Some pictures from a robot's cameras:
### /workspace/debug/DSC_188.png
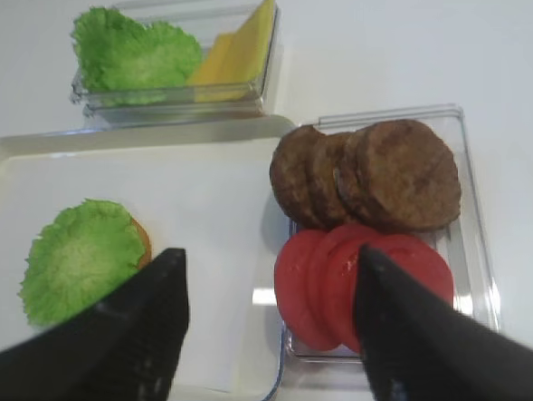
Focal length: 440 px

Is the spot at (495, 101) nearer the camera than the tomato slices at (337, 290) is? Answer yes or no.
No
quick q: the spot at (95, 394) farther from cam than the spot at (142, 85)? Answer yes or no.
No
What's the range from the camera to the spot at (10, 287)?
About 42.6 cm from the camera.
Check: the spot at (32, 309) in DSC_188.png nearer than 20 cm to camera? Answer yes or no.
No
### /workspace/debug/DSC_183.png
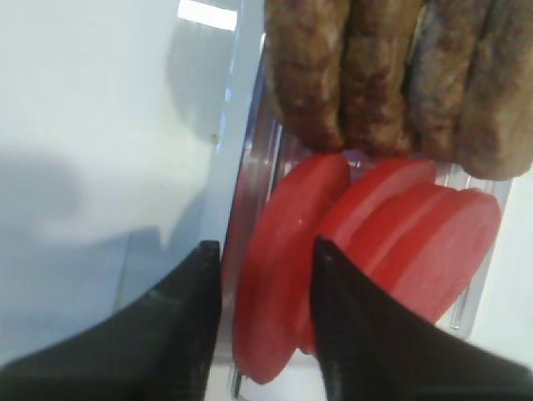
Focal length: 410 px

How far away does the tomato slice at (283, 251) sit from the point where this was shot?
Depth: 11.7 cm.
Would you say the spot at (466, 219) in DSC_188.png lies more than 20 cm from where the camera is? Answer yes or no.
Yes
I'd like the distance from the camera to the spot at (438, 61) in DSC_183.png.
11.6 cm.
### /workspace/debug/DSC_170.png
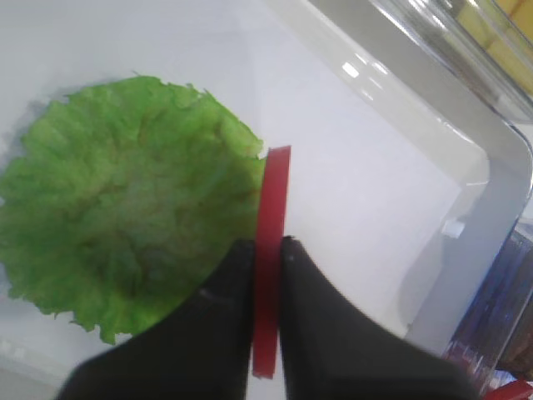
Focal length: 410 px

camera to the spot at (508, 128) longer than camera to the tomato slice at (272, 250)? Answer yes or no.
Yes
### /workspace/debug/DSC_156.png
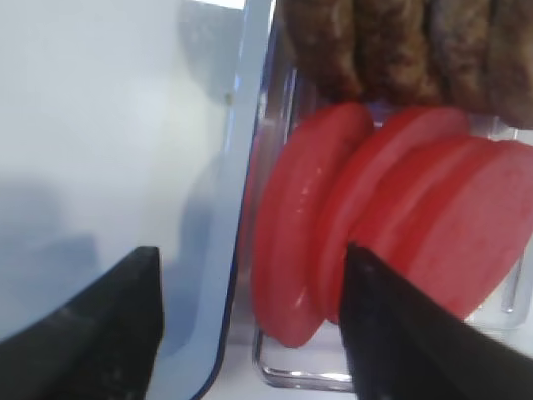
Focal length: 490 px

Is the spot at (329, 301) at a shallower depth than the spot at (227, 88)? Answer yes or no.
Yes
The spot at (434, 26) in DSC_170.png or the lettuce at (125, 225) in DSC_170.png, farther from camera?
The spot at (434, 26) in DSC_170.png is further.
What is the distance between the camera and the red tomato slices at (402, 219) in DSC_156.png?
That's 15.0 cm.
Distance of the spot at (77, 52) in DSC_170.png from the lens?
About 18.3 cm.
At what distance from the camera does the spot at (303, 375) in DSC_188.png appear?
Close to 32.8 cm.
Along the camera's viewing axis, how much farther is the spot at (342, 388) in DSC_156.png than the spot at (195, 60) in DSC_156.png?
That's about 3.5 cm.
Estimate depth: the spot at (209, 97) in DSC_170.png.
Roughly 18.0 cm.
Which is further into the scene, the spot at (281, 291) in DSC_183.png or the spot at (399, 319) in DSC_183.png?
Farther: the spot at (281, 291) in DSC_183.png
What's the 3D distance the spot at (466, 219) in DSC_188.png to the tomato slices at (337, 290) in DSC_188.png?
Looks like 12.6 cm.
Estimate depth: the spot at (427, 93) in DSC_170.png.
Its depth is about 24.3 cm.
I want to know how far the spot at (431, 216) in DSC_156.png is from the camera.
That's 15.0 cm.
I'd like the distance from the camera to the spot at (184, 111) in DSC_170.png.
Looks like 17.9 cm.
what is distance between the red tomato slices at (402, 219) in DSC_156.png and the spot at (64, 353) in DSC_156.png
10.7 cm or so.
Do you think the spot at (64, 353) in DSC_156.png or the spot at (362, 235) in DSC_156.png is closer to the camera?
The closer one is the spot at (64, 353) in DSC_156.png.
